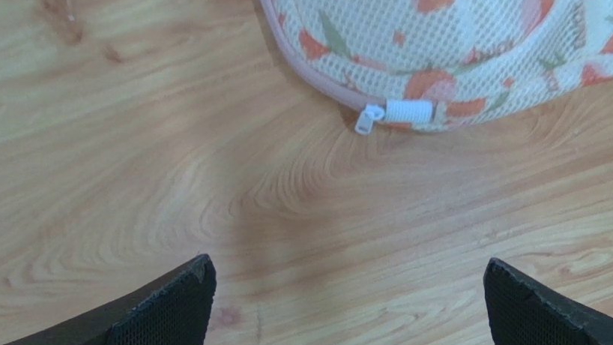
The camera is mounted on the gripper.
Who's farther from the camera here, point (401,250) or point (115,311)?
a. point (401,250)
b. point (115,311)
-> a.
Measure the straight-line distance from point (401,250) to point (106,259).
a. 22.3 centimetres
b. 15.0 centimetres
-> b.
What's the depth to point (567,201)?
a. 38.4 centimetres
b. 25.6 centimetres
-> b.
